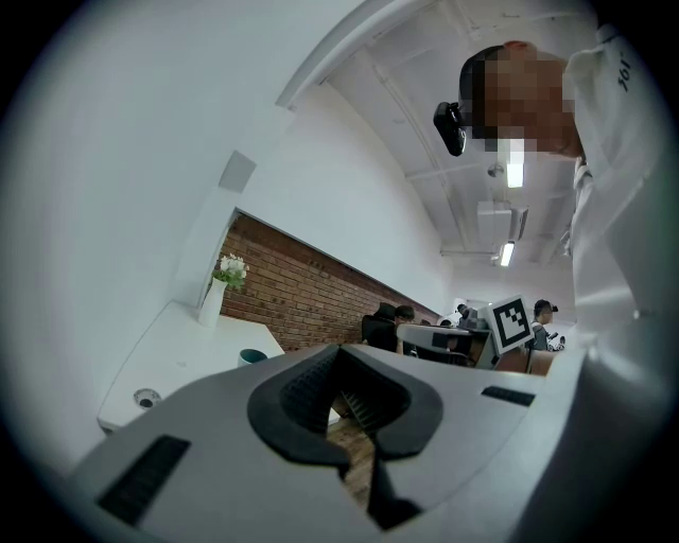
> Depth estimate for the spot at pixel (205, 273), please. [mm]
740
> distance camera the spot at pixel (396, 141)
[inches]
63.5
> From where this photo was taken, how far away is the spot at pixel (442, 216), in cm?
269.1
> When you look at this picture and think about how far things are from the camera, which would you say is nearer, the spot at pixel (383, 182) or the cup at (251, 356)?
cup at (251, 356)
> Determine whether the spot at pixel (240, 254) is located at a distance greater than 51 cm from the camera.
Yep
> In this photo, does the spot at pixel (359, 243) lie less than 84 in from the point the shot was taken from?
Yep
